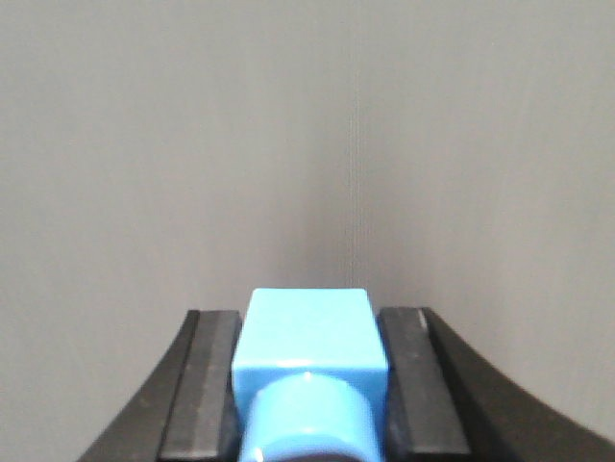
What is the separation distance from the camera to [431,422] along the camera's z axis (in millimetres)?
78

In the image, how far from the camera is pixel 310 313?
0.10 m

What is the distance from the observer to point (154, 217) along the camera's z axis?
0.35m

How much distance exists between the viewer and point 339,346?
0.09 meters

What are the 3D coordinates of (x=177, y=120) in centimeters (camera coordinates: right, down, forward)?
(-9.8, -7.3, 36.2)

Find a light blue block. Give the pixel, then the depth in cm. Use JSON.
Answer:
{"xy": [307, 338], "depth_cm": 9.2}

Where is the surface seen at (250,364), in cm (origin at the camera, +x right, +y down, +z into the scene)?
(-1.0, 2.7, 8.6)

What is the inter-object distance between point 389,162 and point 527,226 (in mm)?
107

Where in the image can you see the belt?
(289,115)

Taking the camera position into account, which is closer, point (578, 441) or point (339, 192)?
point (578, 441)

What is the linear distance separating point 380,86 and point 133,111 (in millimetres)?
189

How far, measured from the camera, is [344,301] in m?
0.10

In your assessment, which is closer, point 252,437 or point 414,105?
point 252,437

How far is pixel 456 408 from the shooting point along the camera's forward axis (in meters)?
0.08

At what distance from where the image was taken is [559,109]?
13.88 inches

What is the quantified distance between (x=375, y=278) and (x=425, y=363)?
0.851 feet

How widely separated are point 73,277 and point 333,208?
0.635 ft

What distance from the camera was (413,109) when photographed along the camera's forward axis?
355mm
